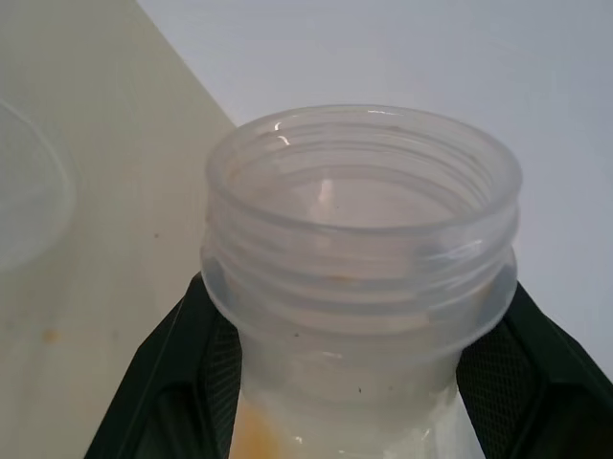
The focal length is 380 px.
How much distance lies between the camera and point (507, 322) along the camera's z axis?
6.6 cm

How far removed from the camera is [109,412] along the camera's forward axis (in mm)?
58

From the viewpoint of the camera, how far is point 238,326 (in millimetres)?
70

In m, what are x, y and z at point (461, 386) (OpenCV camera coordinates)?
(0.032, 0.032, 0.076)

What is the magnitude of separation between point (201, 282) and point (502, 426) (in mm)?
60

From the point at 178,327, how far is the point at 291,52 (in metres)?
0.460

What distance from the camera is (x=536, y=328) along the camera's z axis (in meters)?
0.065

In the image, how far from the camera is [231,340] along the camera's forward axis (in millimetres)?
69

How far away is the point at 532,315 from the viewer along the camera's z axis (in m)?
0.066

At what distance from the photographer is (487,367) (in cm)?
6.9

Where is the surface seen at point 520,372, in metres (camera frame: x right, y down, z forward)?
(0.037, 0.024, 0.063)

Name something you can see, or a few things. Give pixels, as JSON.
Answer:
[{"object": "wide-mouthed clear threaded jar", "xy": [360, 257]}]

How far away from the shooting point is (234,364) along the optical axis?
71 mm
